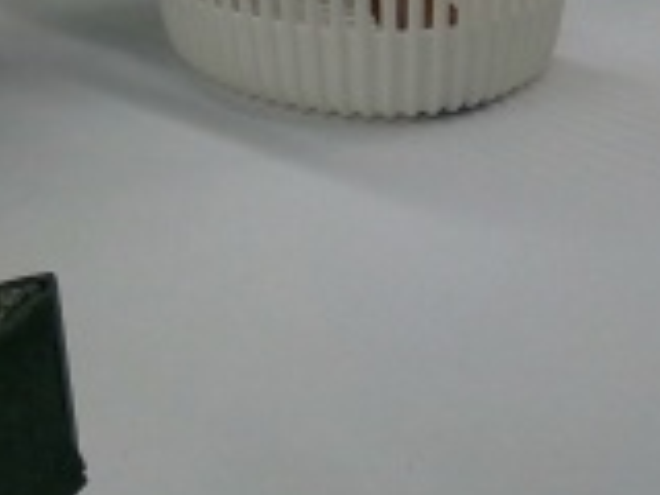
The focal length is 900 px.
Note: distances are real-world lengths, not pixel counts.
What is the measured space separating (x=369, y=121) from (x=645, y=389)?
5.42 inches

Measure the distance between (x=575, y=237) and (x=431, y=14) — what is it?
0.083 metres

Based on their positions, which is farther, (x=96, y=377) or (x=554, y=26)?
(x=554, y=26)

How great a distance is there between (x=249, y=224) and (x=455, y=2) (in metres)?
0.091

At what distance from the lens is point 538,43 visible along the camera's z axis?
29.3 cm

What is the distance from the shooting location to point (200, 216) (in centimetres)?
24.7

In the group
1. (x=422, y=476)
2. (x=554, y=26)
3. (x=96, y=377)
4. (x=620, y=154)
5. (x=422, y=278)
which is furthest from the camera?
(x=554, y=26)

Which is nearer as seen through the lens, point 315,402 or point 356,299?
point 315,402

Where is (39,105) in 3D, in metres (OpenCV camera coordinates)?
(-0.096, -0.048, 0.309)

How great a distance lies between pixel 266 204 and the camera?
0.251 meters

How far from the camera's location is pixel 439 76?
276 millimetres

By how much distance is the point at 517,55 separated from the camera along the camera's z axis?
0.942ft

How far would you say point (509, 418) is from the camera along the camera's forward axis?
0.179m

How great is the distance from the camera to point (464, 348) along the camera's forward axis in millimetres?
197

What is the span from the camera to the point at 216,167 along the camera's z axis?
10.60 inches

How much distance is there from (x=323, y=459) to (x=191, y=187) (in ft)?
0.367

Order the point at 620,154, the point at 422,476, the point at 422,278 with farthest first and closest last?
the point at 620,154, the point at 422,278, the point at 422,476

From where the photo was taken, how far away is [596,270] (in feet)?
0.717

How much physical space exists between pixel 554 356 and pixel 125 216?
12.2 cm

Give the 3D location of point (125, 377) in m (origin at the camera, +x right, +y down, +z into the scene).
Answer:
(-0.043, 0.028, 0.195)

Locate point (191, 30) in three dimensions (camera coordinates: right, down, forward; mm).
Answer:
(-45, -72, 303)

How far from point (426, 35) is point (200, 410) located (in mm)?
139
